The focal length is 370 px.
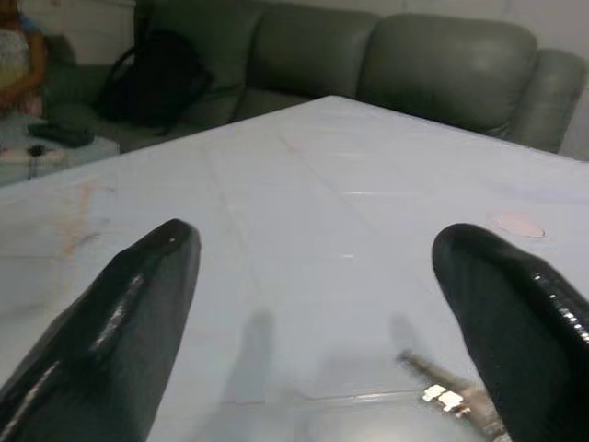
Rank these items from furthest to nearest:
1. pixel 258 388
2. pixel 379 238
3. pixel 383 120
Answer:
1. pixel 383 120
2. pixel 379 238
3. pixel 258 388

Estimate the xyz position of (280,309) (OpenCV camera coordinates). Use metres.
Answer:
(-0.008, 0.055, 0.224)

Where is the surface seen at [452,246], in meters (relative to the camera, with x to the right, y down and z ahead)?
(0.039, 0.007, 0.092)

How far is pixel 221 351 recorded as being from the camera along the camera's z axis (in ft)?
0.63

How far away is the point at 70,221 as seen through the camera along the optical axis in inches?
10.86

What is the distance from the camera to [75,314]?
61 millimetres

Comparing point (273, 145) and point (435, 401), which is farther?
point (273, 145)

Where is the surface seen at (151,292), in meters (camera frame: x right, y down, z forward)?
(-0.026, 0.014, 0.068)

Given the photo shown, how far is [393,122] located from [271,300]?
0.61 metres

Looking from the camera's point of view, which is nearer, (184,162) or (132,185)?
(132,185)

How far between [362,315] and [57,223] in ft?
0.74

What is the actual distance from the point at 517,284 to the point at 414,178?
0.40 meters

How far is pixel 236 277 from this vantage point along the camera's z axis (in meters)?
0.24

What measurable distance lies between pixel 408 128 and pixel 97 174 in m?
0.57

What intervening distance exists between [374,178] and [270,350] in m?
0.28

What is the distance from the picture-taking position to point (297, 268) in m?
0.26

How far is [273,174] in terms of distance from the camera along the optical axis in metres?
0.40

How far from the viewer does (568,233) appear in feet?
1.21

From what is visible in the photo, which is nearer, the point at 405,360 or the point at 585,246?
the point at 405,360

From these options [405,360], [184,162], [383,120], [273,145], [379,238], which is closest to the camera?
[405,360]

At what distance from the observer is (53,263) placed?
23.4 cm

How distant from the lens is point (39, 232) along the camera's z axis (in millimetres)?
259

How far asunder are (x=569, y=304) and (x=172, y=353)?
0.08 m
